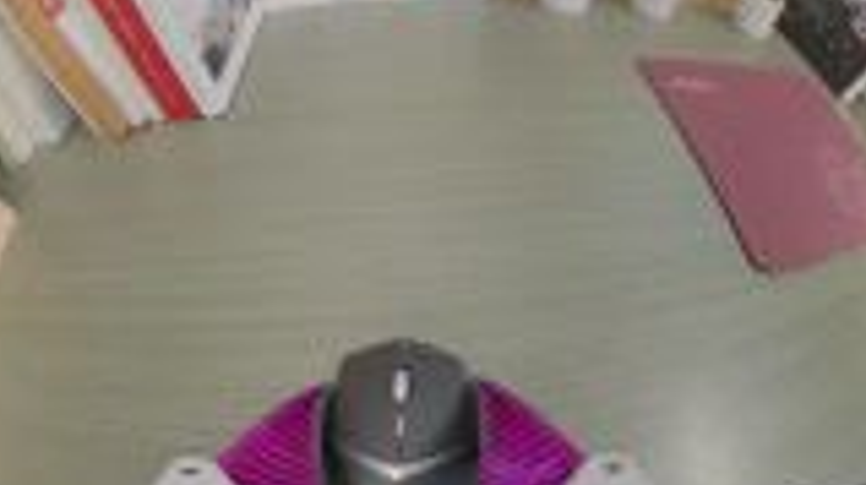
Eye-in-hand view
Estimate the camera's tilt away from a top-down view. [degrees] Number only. 34
